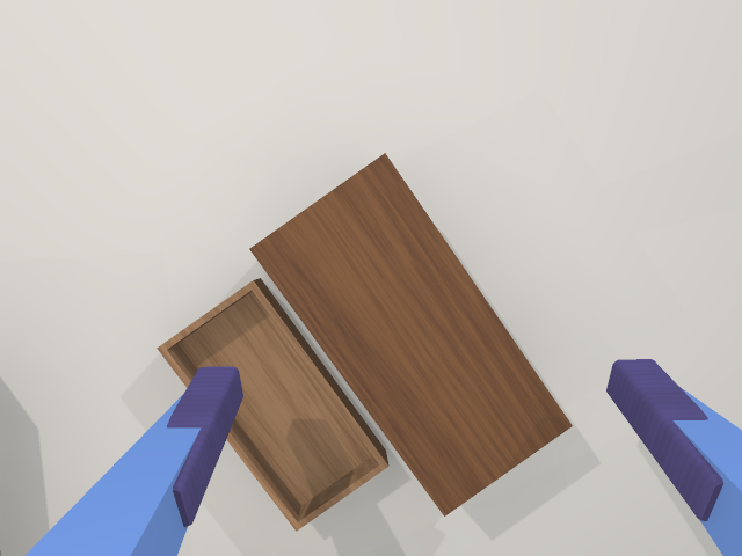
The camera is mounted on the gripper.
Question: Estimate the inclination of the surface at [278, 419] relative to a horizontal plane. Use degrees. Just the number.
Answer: 0

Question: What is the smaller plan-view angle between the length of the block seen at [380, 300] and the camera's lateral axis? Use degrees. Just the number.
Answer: 55

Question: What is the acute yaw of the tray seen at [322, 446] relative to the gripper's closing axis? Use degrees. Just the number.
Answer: 56

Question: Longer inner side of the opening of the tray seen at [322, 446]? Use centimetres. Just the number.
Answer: 6

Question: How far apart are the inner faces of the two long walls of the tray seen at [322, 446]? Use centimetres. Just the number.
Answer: 3

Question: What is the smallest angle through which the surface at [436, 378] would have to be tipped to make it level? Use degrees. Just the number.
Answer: 0

